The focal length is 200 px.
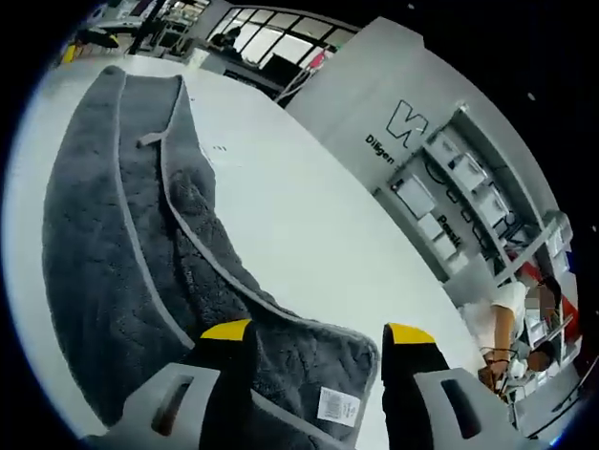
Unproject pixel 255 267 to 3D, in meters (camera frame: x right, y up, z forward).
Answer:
(-0.041, -0.039, 0.180)

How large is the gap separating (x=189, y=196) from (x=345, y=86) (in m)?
2.702

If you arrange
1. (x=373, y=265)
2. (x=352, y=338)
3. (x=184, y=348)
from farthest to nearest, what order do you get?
(x=373, y=265) > (x=352, y=338) > (x=184, y=348)

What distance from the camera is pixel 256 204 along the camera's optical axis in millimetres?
245

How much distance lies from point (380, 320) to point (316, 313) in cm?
11.8

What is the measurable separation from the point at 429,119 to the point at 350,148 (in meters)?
1.087

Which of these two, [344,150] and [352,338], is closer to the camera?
[352,338]

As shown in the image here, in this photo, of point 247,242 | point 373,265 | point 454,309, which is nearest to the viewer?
point 247,242

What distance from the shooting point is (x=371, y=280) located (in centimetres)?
29.9

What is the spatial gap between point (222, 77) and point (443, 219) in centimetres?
244.6

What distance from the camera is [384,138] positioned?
2121 millimetres

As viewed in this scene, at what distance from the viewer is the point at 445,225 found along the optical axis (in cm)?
192.5

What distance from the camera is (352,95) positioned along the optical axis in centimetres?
210.8

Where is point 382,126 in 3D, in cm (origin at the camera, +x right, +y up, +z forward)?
(98.1, 120.4, 209.3)

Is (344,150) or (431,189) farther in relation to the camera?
(344,150)

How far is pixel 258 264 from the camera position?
0.610 feet

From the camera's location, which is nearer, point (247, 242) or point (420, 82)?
point (247, 242)

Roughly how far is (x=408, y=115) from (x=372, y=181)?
97.5 cm

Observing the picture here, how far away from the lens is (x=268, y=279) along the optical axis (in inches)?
7.11

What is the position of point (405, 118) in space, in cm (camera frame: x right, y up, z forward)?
(123.4, 128.4, 193.0)

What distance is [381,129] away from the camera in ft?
6.919

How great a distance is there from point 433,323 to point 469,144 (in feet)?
7.499

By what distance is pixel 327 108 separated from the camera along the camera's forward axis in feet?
7.532
